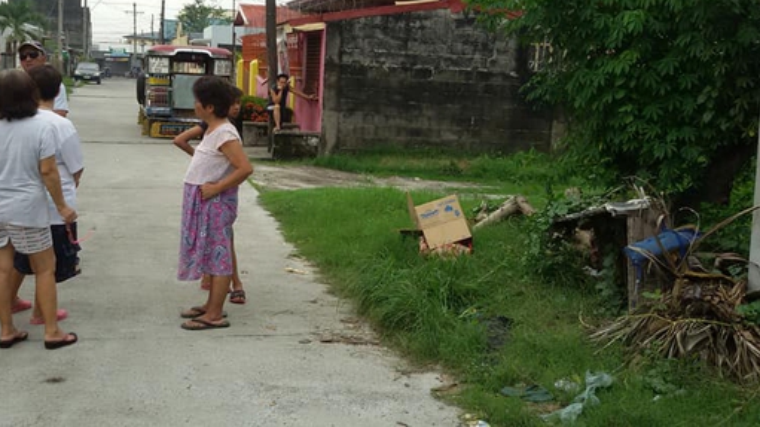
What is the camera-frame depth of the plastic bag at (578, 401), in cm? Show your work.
Opposite edges: (556, 421), (607, 372)
Physical size across the line of sight ≈ 32.4 cm
Size in the image = √((607 − 556)² + (421 − 372)²) = 71 px
Focal length ≈ 830 px
Distance = focal length × physical size ÷ size in the image = 830 × 32.4 ÷ 71 = 378.8 cm
